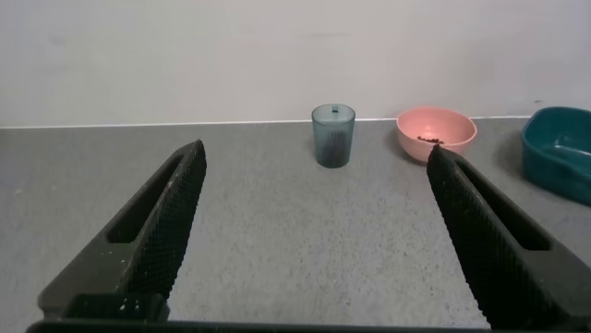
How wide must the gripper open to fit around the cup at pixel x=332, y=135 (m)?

0.077 m

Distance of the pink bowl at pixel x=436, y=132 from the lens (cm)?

64.1 cm

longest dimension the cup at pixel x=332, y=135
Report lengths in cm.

13.1 cm

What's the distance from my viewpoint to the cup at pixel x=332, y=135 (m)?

0.571 m

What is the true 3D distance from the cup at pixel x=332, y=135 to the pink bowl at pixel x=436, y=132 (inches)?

9.6 in

